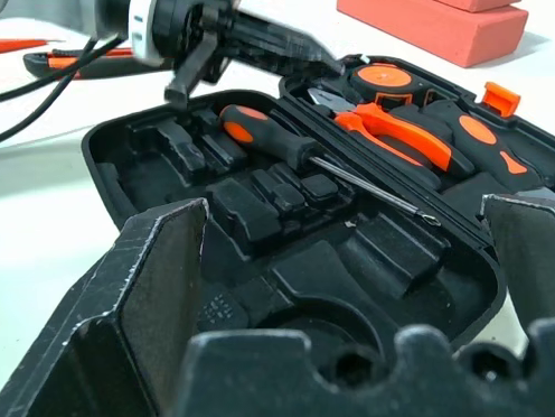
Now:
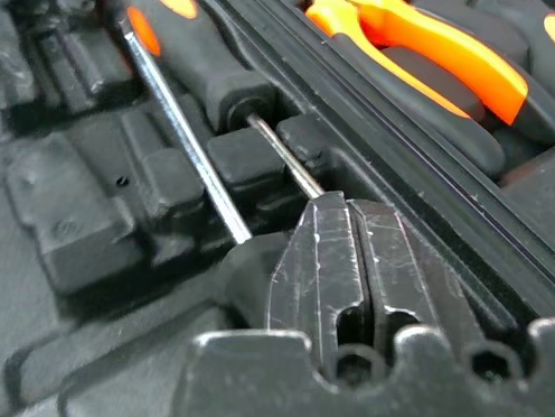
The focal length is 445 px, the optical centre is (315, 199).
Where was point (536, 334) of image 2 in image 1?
on the gripper
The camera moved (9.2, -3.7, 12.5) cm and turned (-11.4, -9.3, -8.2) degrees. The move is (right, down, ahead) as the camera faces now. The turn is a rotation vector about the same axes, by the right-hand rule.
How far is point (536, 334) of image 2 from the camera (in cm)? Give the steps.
Match in image 1: it moves with the camera, so can't triangulate
Estimated depth ≈ 5.2 cm
